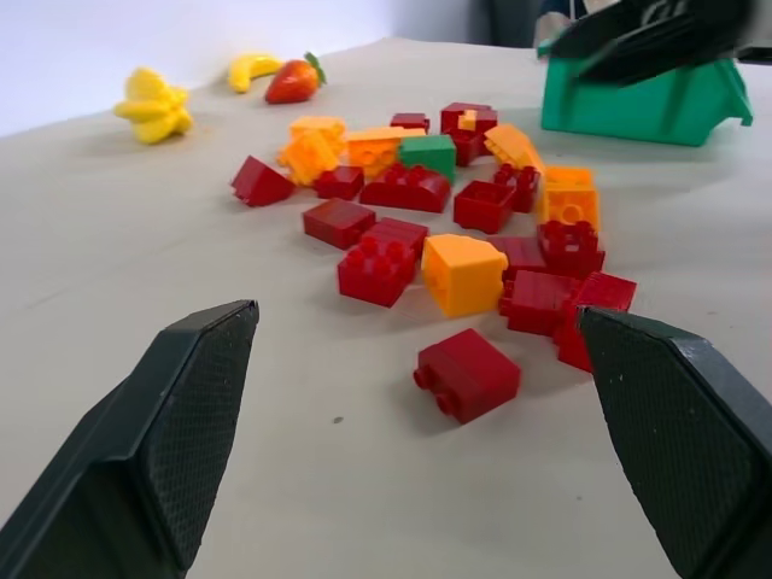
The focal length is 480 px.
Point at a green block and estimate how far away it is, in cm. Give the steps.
Position in the image: (432, 151)
Endpoints: (401, 141), (455, 162)
Size in the image = sqrt((455 - 401)**2 + (162 - 141)**2) = 58 px
Real size ~ 4.5 cm
Depth = focal length * real size / size in the image = 480 * 4.5 / 58 = 37.2 cm
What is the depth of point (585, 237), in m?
0.24
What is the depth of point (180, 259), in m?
0.28
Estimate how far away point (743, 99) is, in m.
0.37
